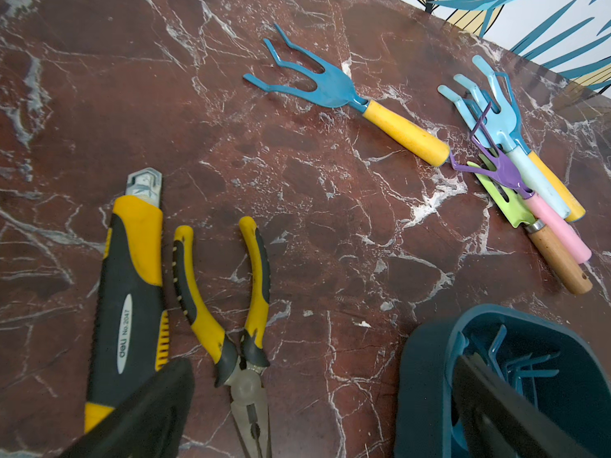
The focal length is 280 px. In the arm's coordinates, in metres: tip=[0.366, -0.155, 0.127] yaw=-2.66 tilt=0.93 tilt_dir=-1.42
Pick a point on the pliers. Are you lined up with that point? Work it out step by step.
Pliers: at (242, 366)
Spot straight below the gripper: (261, 352)
Offset right in the image ≈ -0.010 m
Offset up in the image ≈ -0.007 m
Image right, in the arm's axes = (cos(yaw), sin(yaw)) = (cos(-2.66), sin(-2.66)) = (-0.886, -0.463)
Image up, in the arm's axes = (-sin(yaw), cos(yaw)) = (0.463, -0.886)
Move = offset right × image right + offset up × image up = -0.010 × (-0.886, -0.463) + (-0.007) × (0.463, -0.886) = (0.006, 0.011) m
New position = tip + move = (0.366, -0.155) + (0.006, 0.011) = (0.372, -0.144) m
Distance to move = √(0.006² + 0.011²) = 0.013 m
Lined up (within 0.02 m)? 0.013 < 0.02, so yes
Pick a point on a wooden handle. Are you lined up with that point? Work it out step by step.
Wooden handle: at (575, 280)
Spot straight below the gripper: (261, 352)
Offset right in the image ≈ 0.346 m
Offset up in the image ≈ 0.062 m
Image right, in the arm's axes = (cos(yaw), sin(yaw)) = (cos(-2.66), sin(-2.66)) = (-0.886, -0.463)
Image up, in the arm's axes = (-sin(yaw), cos(yaw)) = (0.463, -0.886)
Move = offset right × image right + offset up × image up = 0.346 × (-0.886, -0.463) + 0.062 × (0.463, -0.886) = (-0.278, -0.215) m
New position = tip + move = (0.366, -0.155) + (-0.278, -0.215) = (0.088, -0.370) m
Distance to move = √((-0.278)² + (-0.215)²) = 0.351 m
Lined up (within 0.02 m)? 0.351 ≥ 0.02, so no
